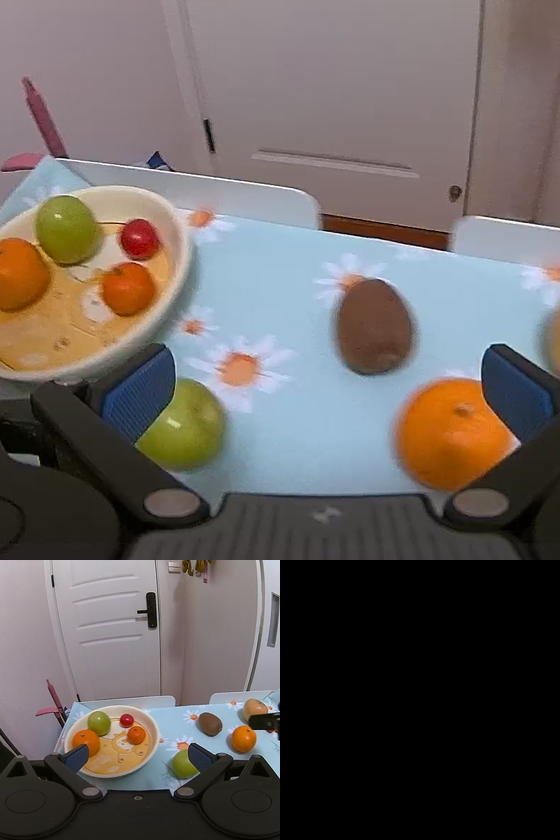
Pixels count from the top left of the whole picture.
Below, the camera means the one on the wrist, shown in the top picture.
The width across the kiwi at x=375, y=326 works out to 50 mm.
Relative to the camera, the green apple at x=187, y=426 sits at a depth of 248 mm.
